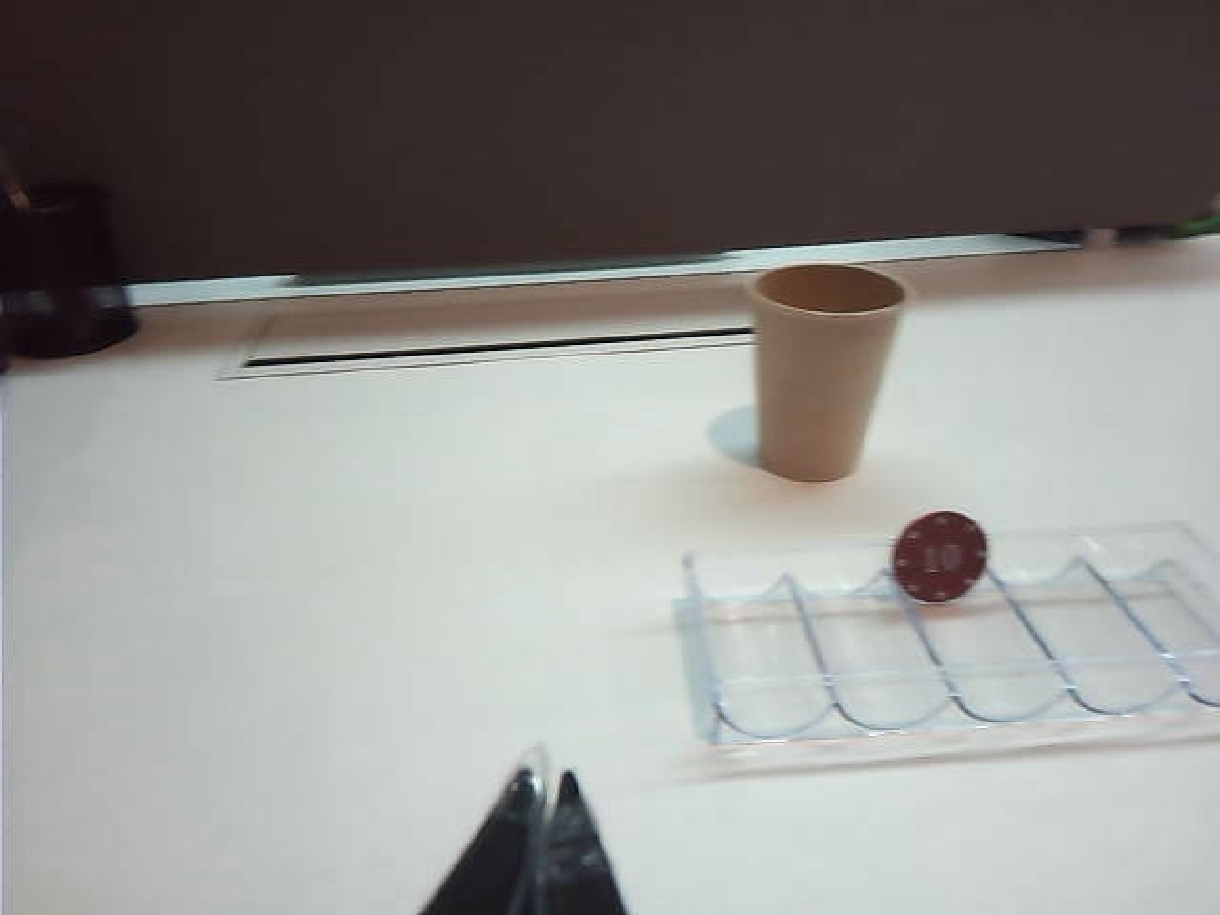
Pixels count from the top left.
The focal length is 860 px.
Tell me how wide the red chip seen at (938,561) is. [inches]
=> I'd say 1.5 in.
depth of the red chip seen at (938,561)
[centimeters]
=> About 33.7 cm from the camera.
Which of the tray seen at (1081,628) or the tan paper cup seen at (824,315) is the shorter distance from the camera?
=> Looks like the tray.
